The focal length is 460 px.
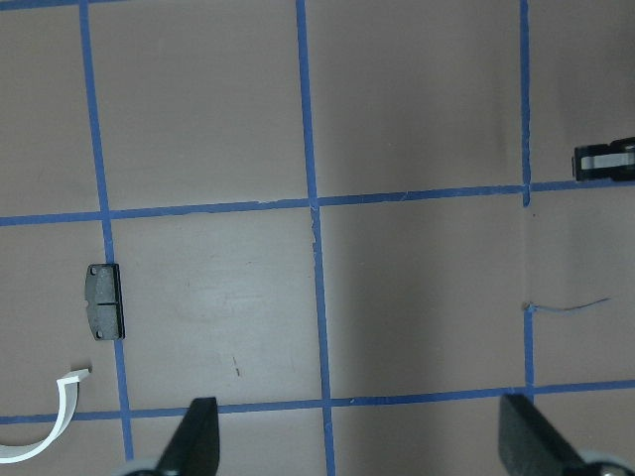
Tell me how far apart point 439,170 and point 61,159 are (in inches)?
16.76

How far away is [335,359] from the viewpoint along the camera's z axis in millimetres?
539

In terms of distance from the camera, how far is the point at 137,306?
1.750ft

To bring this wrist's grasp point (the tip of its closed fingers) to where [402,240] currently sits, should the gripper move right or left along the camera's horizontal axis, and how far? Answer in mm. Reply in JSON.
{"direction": "right", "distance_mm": 81}

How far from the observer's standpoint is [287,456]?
55.0 centimetres

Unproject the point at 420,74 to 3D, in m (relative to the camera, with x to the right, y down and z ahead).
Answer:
(0.110, -0.182, 0.507)

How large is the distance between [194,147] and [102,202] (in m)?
0.12

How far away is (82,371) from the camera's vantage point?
53.1 cm

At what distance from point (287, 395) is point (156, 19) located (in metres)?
0.45

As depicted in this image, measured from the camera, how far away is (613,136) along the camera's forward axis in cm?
51.4

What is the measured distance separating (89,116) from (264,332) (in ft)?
1.03

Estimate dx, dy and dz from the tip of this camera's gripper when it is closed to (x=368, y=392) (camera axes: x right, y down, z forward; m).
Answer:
(0.045, 0.122, 0.382)

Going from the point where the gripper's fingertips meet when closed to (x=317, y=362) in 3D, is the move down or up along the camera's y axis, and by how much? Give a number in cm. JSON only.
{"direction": "down", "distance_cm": 8.6}

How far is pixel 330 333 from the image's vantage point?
0.54 meters

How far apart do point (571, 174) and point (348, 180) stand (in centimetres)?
25.1

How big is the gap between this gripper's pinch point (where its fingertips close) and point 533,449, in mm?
59

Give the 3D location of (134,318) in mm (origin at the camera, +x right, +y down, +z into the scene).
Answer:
(-216, 92, 535)

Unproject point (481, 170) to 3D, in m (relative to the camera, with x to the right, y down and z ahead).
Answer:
(0.182, -0.079, 0.518)

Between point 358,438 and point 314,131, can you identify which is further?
point 358,438

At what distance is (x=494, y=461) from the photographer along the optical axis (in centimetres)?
54.9

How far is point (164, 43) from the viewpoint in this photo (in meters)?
0.50

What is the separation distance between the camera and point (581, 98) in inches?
20.08

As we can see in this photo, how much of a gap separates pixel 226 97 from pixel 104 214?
192 mm
